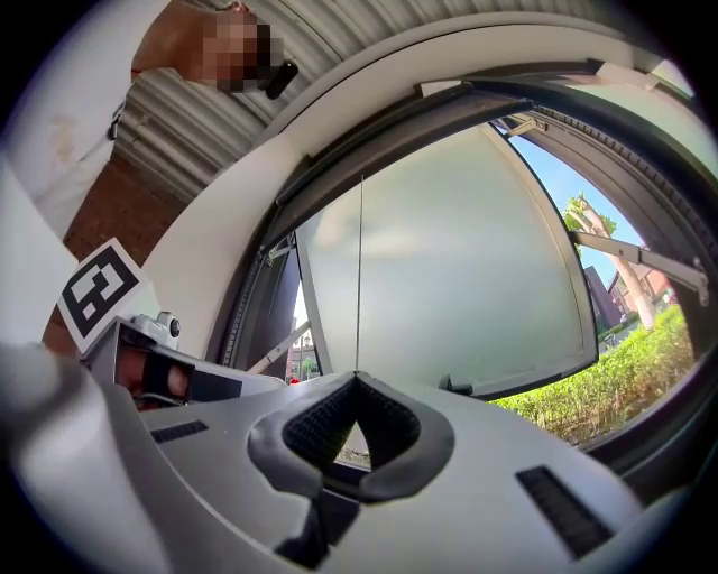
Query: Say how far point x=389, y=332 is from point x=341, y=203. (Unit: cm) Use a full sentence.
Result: Taking depth into account, point x=389, y=332 and point x=341, y=203 are 50.1cm apart.
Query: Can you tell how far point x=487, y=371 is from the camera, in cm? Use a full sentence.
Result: From where the picture was taken, point x=487, y=371 is about 33.0cm away.
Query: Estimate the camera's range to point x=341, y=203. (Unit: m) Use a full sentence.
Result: Along the camera's viewing axis, point x=341, y=203 is 0.613m out.
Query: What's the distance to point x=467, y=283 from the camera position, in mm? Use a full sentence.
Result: The distance between the lens and point x=467, y=283 is 388mm.
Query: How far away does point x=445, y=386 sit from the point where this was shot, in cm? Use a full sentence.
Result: The z-distance from the camera to point x=445, y=386 is 36.5cm.
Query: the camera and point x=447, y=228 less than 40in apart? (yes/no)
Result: yes
